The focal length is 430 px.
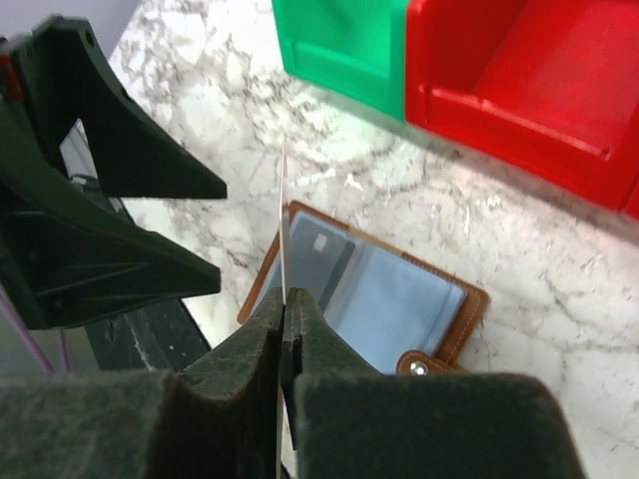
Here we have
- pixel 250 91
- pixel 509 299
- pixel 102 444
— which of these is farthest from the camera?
pixel 250 91

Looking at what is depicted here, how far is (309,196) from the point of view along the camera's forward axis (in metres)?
0.327

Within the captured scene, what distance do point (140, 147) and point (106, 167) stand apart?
26 mm

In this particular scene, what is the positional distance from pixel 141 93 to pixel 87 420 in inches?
22.38

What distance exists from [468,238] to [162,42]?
0.457 meters

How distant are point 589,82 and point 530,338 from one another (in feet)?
0.450

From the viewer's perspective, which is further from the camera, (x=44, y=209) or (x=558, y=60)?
(x=558, y=60)

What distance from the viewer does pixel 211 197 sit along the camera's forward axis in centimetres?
27.0

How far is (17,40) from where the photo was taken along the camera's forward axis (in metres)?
0.181

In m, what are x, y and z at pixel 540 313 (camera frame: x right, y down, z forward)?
(0.111, 0.037, 0.219)

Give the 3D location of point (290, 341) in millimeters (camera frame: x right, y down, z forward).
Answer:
(-6, 22, 94)

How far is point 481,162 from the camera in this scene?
25.5 centimetres

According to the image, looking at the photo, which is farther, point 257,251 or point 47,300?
point 257,251

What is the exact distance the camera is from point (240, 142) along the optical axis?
0.390 meters

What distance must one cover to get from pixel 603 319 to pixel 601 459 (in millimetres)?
61

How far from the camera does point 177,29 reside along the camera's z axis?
507mm

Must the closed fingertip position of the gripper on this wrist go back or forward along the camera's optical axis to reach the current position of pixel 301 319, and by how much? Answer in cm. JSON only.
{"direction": "back", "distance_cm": 4.1}

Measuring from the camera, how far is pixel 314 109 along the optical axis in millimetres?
345

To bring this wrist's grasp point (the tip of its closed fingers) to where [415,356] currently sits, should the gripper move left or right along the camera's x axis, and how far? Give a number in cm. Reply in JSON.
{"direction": "right", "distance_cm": 6.0}

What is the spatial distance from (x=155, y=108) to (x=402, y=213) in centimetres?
35.3

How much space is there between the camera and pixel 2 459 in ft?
0.095

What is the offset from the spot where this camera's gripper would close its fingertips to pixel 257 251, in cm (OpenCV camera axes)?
(-4.0, -0.9, 19.7)

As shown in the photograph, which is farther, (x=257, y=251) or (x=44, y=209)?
(x=257, y=251)

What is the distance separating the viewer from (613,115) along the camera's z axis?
0.217 meters

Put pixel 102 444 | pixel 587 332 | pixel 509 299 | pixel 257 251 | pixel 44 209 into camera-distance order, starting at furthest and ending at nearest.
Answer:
pixel 257 251 > pixel 509 299 > pixel 587 332 > pixel 44 209 > pixel 102 444

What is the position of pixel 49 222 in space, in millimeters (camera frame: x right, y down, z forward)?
(-107, -7, 168)

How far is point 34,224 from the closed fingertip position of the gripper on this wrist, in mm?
107
